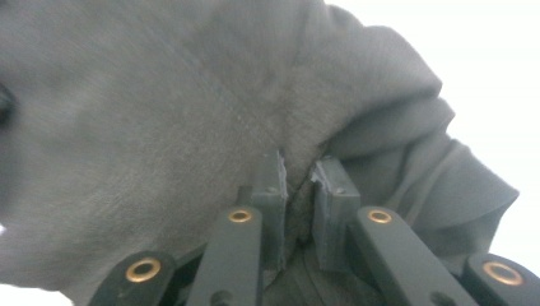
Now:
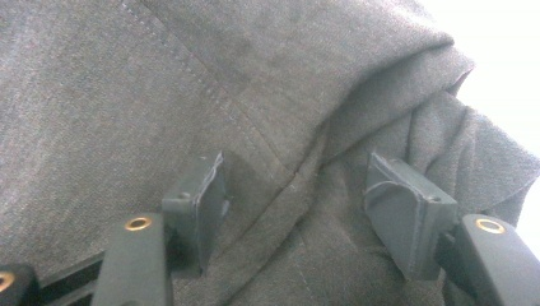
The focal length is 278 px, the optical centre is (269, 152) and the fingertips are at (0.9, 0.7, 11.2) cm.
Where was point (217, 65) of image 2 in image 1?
[246, 95]
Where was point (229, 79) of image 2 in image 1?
[257, 106]
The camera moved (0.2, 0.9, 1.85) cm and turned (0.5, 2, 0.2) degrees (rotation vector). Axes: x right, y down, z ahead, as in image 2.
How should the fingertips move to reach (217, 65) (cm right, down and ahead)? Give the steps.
In image 1: (246, 95)
Lens distortion: small
Corrected for the turn = (246, 95) rotated by (-0.5, -2, -0.2) degrees = (236, 97)
Disparity in y = 97 − 65 = 32 px
Pixels from centre = 97 − 152 = -55 px
Depth = (focal length × move down − pixels from centre × move ahead) / disparity = (278 × 0.9 − (-55) × 1.85) / 32 = (250.2 − (-101.75)) / 32 = 351.95 / 32 = 11.0 cm
Right of the camera = (x − centre x) × depth / focal length = (217 − 269) × 11.0 / 278 = -2.1 cm
Down from the camera = (y − centre y) × depth / focal length = (65 − 152) × 11.0 / 278 = -3.4 cm
From the fingertips = (right, down, depth) − fingertips = (-2.1, -3.4, 11.0) − (0.9, 0.7, 11.2) = (-3.0, -4.1, -0.2) cm
Between the fingers? no
